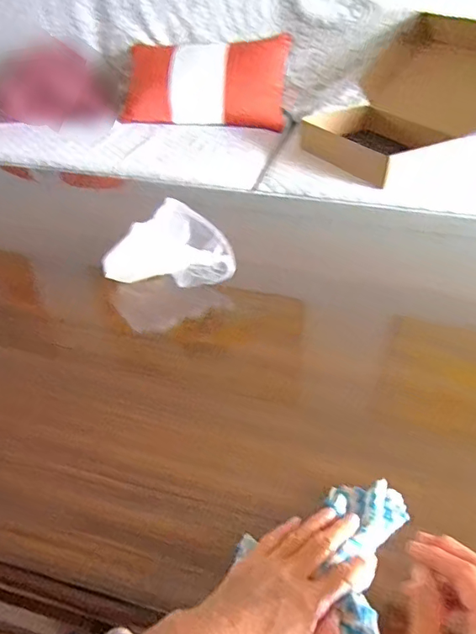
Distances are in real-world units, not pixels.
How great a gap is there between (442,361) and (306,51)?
122.6cm

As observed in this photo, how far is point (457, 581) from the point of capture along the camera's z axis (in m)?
0.314

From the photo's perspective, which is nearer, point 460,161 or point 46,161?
point 460,161

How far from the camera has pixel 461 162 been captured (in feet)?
4.026

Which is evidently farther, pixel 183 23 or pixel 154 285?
pixel 183 23

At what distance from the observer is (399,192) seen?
1202 millimetres

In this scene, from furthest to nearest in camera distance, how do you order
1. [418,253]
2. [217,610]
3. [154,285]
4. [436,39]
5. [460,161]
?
[436,39] > [460,161] > [418,253] > [154,285] > [217,610]

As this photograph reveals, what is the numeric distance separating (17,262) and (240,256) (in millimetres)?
884

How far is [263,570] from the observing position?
361 mm

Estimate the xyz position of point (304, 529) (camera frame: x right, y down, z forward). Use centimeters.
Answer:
(5.5, 17.8, 40.2)

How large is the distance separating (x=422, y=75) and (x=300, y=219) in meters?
0.865

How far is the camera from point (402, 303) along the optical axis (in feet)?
2.853

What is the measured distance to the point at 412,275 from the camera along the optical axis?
86.1 cm

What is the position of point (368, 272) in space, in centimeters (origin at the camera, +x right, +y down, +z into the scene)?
(24.3, -8.2, 88.7)

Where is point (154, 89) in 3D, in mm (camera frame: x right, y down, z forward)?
(-284, -772, 1621)

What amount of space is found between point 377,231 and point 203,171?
2.054 ft

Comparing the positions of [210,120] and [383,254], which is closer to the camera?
[383,254]

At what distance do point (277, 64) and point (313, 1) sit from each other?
215mm

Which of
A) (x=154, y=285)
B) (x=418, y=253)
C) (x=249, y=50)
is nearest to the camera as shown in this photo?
(x=154, y=285)

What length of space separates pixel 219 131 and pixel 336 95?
421 millimetres

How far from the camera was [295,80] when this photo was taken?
163.4 centimetres

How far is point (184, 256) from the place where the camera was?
2.308 ft

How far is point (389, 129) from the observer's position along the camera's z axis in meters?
1.490
